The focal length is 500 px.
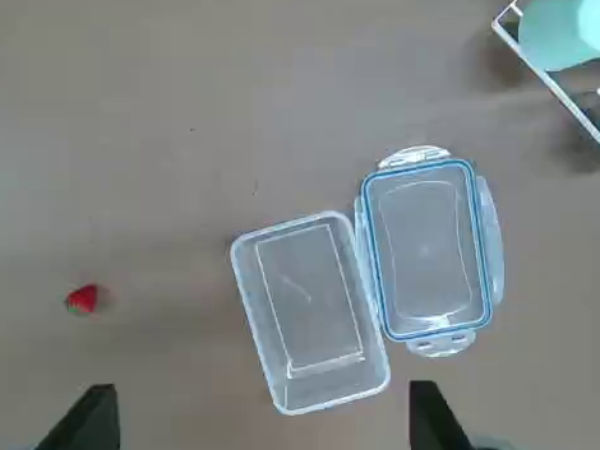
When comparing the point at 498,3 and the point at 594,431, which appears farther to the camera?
the point at 594,431

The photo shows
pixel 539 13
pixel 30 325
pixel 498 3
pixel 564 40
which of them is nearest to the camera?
pixel 564 40

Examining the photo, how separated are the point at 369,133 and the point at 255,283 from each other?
0.218 meters

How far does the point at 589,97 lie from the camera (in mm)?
558

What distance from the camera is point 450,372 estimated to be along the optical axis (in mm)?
597

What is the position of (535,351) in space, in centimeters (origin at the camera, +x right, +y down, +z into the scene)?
(28.2, 15.1, 59.5)

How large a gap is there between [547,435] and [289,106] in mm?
504

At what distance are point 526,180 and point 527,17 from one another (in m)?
0.184

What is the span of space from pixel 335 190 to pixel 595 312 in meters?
0.344

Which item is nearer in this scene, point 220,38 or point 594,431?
point 220,38

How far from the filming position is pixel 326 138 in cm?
56.1

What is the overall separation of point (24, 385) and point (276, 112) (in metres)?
0.444

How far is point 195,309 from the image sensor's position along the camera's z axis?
584 mm

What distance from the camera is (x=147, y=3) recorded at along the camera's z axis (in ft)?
1.770

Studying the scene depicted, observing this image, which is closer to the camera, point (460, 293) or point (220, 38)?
point (220, 38)

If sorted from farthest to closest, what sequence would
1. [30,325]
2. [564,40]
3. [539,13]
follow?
[30,325]
[539,13]
[564,40]

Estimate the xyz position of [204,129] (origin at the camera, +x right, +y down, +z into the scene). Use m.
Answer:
(-0.108, -0.109, 0.558)

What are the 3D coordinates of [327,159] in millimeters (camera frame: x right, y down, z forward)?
(31, -75, 564)

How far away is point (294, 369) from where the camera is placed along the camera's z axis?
59.3cm

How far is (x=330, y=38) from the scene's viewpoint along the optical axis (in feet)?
1.795

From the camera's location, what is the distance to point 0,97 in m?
0.550

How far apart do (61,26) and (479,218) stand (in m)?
0.518

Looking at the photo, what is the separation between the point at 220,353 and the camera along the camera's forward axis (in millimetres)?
591
